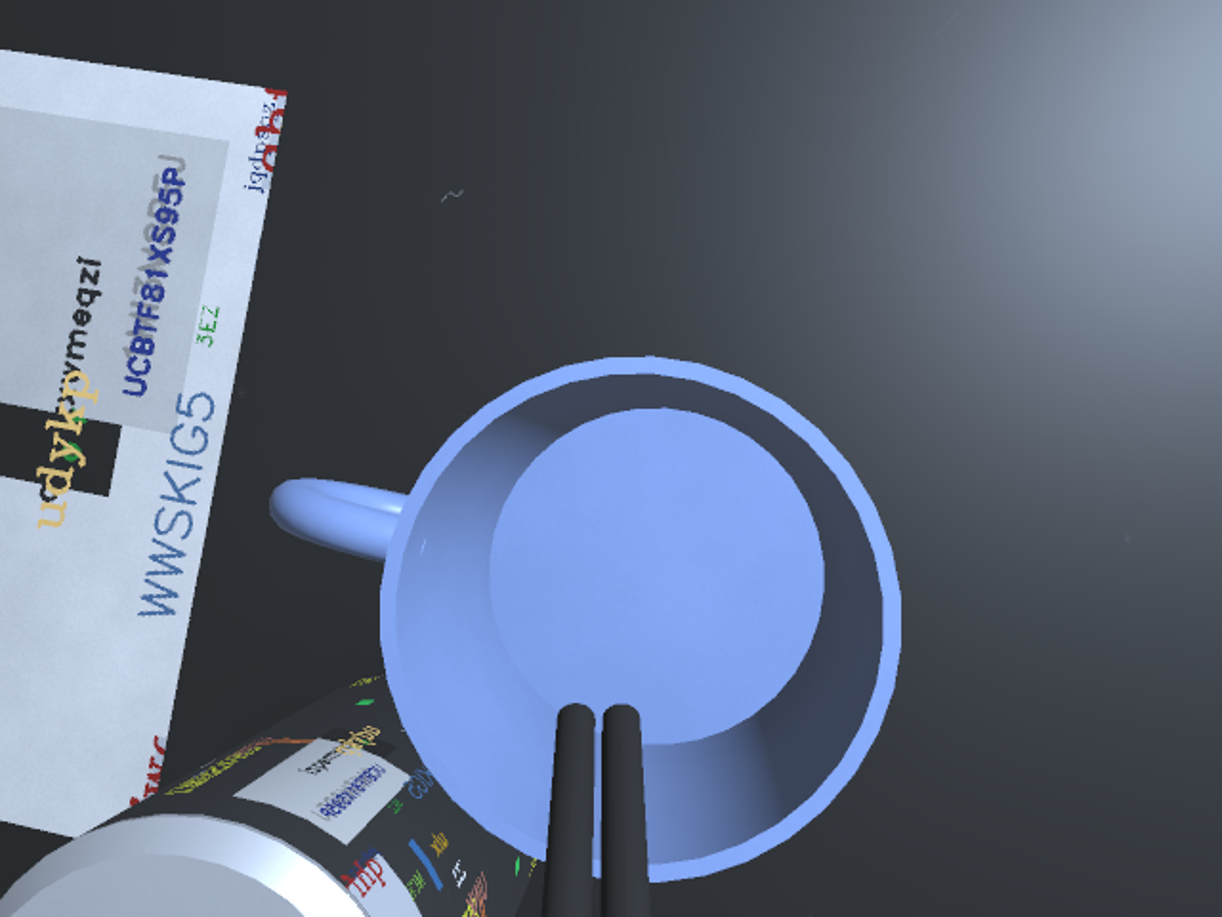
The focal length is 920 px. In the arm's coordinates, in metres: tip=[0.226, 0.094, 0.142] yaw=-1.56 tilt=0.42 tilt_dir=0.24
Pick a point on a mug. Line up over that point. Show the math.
Mug: pixel (632, 602)
Spot straight below the gripper: (637, 636)
Gap right in the picture: about -0.001 m
Gap up in the picture: about 0.009 m
Picture right, in the arm's axes = (cos(yaw), sin(yaw)) = (cos(-1.56), sin(-1.56)) = (0.011, -1.000)
Picture up, in the arm's axes = (-sin(yaw), cos(yaw)) = (1.000, 0.011)
Move = gap right * picture right + gap up * picture up = -0.001 * (0.011, -1.000) + 0.009 * (1.000, 0.011) = (0.009, 0.001) m
Goal = tip + move = (0.226, 0.094) + (0.009, 0.001) = (0.235, 0.095) m
Distance to move = sqrt(0.009^2 + 0.001^2) = 0.009 m
Lined up already (within 0.02 m)? 0.009 < 0.02, so yes
